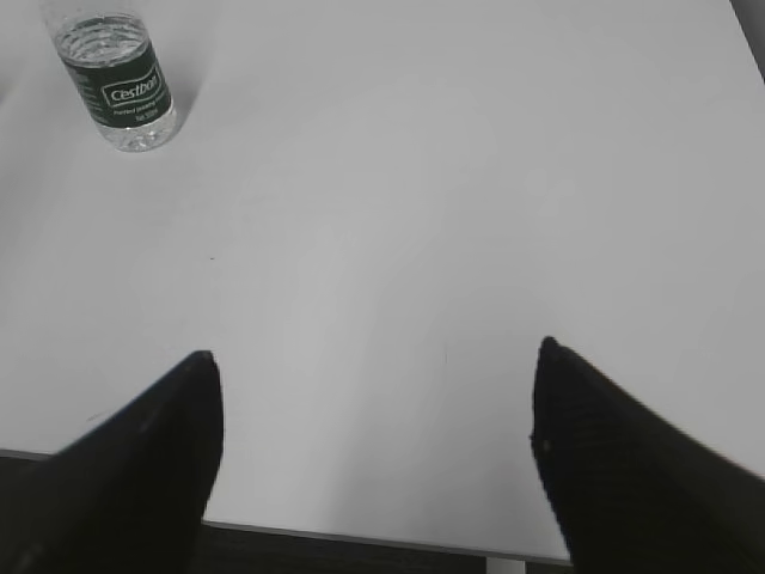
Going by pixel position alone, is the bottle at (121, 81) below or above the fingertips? above
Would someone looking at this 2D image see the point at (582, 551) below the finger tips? yes
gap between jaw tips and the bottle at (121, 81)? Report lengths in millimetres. 366 millimetres
